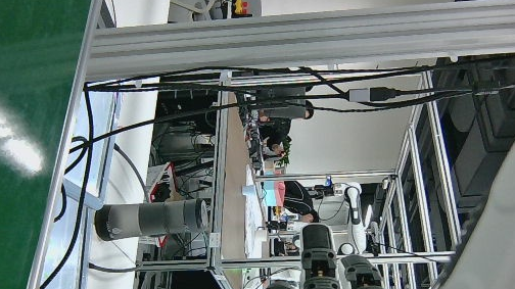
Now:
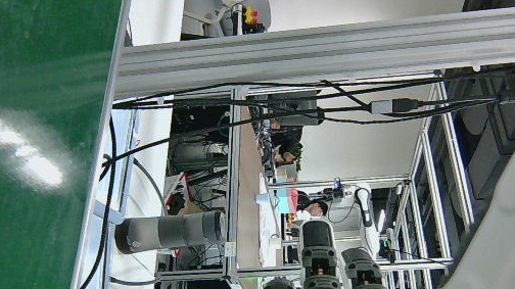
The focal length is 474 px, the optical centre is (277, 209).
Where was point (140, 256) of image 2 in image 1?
[121, 243]
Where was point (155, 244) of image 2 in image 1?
[136, 231]
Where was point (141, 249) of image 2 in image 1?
[121, 236]
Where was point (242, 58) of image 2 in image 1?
[221, 42]
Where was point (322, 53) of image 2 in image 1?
[301, 39]
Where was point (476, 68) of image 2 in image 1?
[456, 57]
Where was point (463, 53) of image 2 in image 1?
[441, 43]
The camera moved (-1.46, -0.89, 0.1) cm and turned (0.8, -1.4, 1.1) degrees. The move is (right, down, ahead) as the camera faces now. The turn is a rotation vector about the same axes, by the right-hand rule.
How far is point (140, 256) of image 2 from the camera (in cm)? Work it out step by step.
Same point in image 1: (121, 243)
Lens distortion: small
With the camera's turn undone = (121, 243) rotated by (-0.8, 1.4, -1.1) degrees = (134, 252)
Shift in x = 134 - 140 = -6 px, too small to triangulate
Estimated depth: about 113.3 cm
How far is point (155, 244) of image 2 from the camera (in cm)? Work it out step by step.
Same point in image 1: (136, 231)
Lens distortion: small
With the camera's turn undone = (136, 231) rotated by (-0.8, 1.4, -1.1) degrees = (149, 240)
Shift in x = 149 - 155 = -6 px, too small to triangulate
Estimated depth: about 101.4 cm
